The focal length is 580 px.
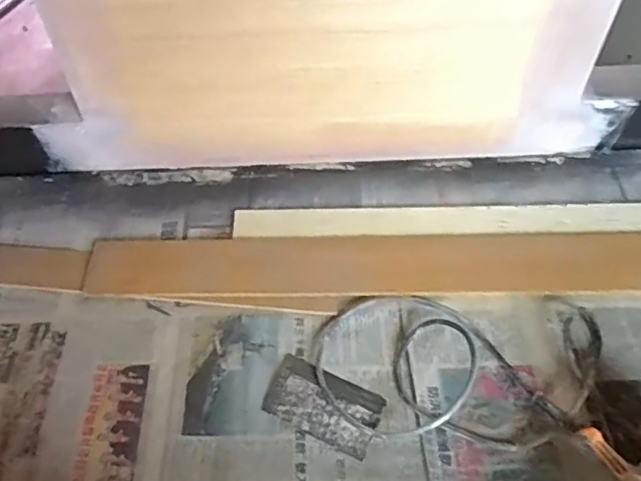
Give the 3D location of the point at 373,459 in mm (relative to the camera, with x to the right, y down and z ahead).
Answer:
(51, 218, 596)

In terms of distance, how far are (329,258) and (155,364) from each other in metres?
0.250

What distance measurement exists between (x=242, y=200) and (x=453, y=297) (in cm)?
30.5

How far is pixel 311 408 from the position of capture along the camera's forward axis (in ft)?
2.040

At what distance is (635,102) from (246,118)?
0.498 meters

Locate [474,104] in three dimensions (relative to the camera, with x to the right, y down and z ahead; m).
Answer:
(0.196, -0.177, 0.761)

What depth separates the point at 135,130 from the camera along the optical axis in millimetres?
766

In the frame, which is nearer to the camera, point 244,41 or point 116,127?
point 244,41

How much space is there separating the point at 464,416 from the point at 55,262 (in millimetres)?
529

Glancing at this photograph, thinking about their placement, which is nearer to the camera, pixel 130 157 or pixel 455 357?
pixel 455 357

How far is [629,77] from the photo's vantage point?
766 mm

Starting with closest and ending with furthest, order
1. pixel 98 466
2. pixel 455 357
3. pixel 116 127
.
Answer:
1. pixel 98 466
2. pixel 455 357
3. pixel 116 127

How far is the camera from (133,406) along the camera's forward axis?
62.7cm

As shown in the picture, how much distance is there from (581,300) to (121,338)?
1.743 ft

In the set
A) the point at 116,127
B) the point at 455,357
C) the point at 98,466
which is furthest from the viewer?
the point at 116,127

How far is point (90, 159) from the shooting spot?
801 mm

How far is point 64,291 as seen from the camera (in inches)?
27.56

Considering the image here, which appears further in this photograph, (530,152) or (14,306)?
(530,152)

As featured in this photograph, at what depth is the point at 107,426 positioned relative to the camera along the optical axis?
61.1 centimetres

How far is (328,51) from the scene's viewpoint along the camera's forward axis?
70.5 centimetres

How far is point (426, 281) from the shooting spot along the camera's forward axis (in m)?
0.733

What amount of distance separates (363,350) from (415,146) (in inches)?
12.51

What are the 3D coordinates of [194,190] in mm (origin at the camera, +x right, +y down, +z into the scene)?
(-179, -71, 806)
